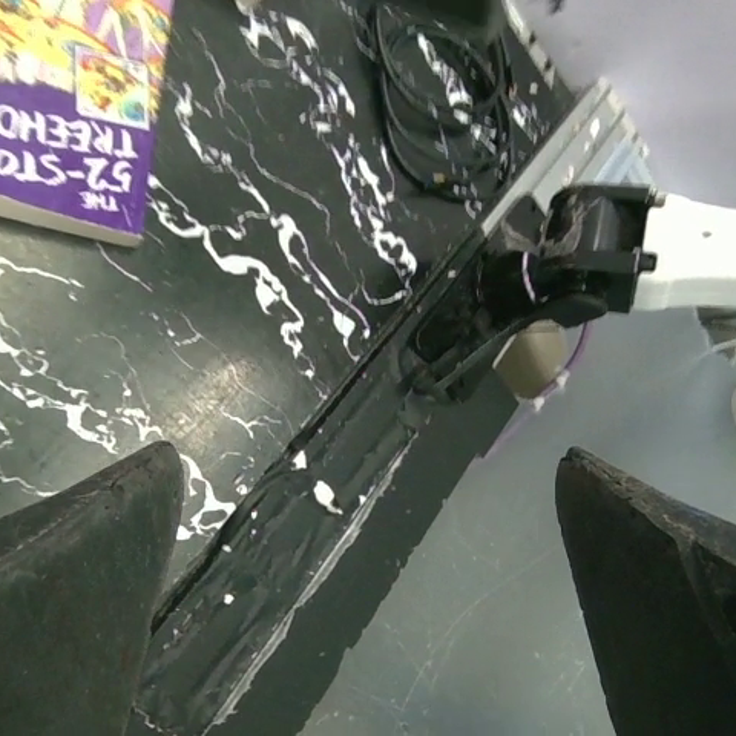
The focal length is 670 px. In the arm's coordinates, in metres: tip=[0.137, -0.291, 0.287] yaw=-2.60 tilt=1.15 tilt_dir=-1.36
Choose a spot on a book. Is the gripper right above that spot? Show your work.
Book: at (13, 91)
Where the gripper would land: (85, 469)
Error right in the picture: about -0.056 m
Error up in the picture: about 0.191 m
Picture right, in the arm's axes = (cos(yaw), sin(yaw)) = (cos(-2.60), sin(-2.60)) = (-0.857, -0.516)
Picture up, in the arm's axes = (-sin(yaw), cos(yaw)) = (0.516, -0.857)
Move = error right * picture right + error up * picture up = -0.056 * (-0.857, -0.516) + 0.191 * (0.516, -0.857) = (0.147, -0.135) m
Goal = tip + move = (0.137, -0.291) + (0.147, -0.135) = (0.284, -0.426) m
Length of the move = sqrt(0.147^2 + (-0.135)^2) = 0.200 m
Lined up (within 0.02 m)? 0.200 >= 0.02, so no
